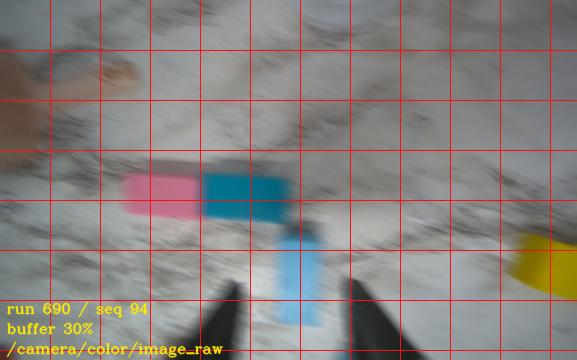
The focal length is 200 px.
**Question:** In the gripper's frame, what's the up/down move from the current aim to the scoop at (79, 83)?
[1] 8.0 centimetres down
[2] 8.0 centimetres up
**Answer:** 2

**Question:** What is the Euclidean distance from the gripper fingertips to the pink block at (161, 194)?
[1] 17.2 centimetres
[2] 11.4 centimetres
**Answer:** 2

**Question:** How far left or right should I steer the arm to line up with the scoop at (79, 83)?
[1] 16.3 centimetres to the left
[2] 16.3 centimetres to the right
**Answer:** 1

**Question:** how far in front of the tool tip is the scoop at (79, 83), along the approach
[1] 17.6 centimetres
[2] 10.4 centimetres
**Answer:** 2

